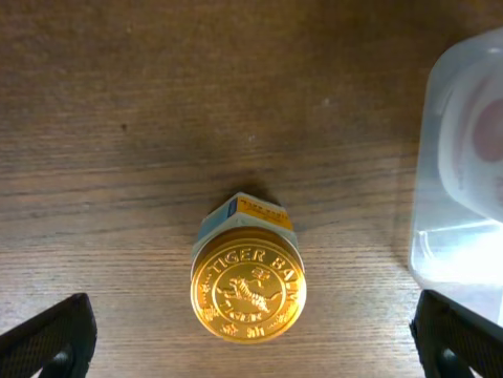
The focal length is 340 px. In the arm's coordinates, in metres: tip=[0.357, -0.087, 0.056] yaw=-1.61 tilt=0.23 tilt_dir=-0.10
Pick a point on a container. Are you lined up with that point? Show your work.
Container: pixel (248, 279)
Going straight down, the gripper lands at: (254, 283)
Gap right in the image ≈ -0.001 m
Gap up in the image ≈ 0.002 m
Image right, in the arm's axes = (cos(yaw), sin(yaw)) = (cos(-1.61), sin(-1.61)) = (-0.039, -0.999)
Image up, in the arm's axes = (-sin(yaw), cos(yaw)) = (0.999, -0.039)
Move = gap right · image right + gap up · image up = -0.001 · (-0.039, -0.999) + 0.002 · (0.999, -0.039) = (0.002, 0.001) m
New position = tip + move = (0.357, -0.087) + (0.002, 0.001) = (0.359, -0.086) m
Length of the move = √(0.002² + 0.001²) = 0.002 m
Lined up (within 0.02 m)? 0.002 < 0.02, so yes
